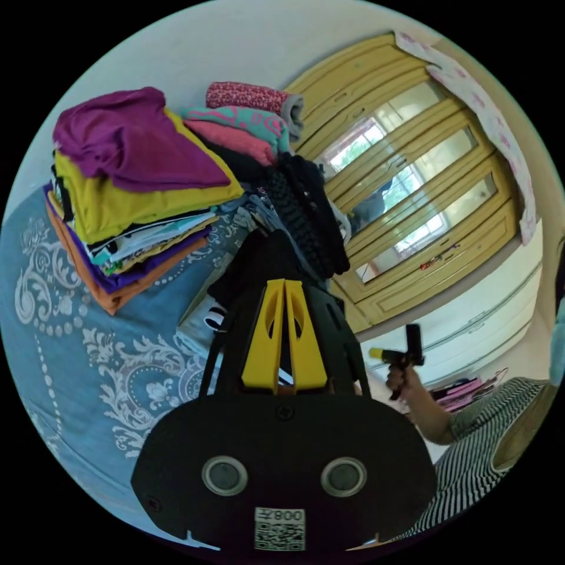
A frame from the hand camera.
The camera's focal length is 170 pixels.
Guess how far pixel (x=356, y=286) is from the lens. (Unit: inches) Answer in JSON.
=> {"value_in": 92.2}
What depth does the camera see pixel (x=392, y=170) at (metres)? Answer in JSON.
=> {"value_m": 1.293}
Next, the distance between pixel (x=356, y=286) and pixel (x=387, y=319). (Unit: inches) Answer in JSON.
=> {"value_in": 33.6}
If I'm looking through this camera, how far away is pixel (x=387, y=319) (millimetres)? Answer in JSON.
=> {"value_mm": 2434}
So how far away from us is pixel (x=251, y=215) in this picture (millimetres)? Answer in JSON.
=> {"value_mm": 1060}
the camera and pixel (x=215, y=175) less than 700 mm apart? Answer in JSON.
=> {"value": true}
